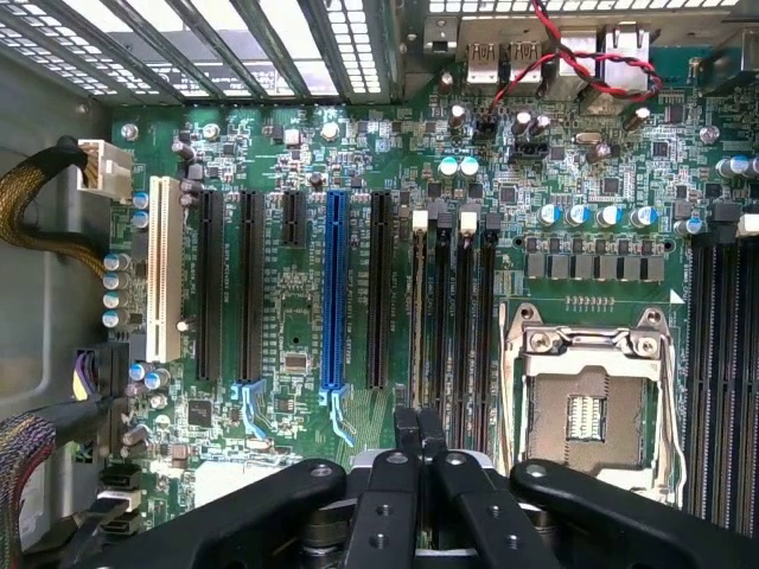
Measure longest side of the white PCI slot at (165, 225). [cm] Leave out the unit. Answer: 8.4
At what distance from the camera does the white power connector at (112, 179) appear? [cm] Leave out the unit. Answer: 21.1
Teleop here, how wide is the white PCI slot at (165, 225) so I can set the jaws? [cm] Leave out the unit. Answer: 1.4
